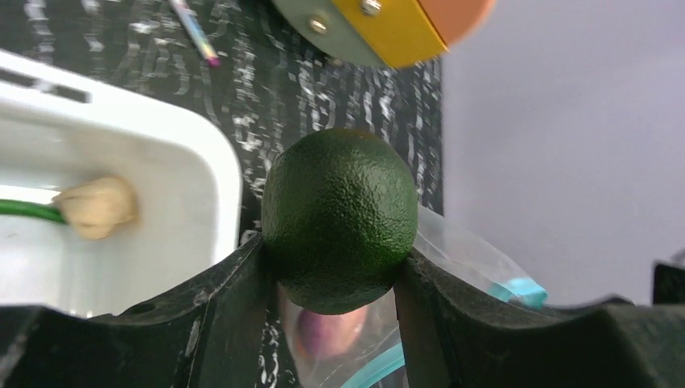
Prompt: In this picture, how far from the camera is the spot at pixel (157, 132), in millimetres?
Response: approximately 190 millimetres

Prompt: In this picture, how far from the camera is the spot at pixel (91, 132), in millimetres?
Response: approximately 177 millimetres

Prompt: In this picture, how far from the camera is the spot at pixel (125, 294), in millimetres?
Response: approximately 286 millimetres

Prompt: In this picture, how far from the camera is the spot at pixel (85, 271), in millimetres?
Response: approximately 282 millimetres

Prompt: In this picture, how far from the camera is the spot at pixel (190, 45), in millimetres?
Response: approximately 353 millimetres

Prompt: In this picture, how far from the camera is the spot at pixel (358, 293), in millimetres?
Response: approximately 112 millimetres

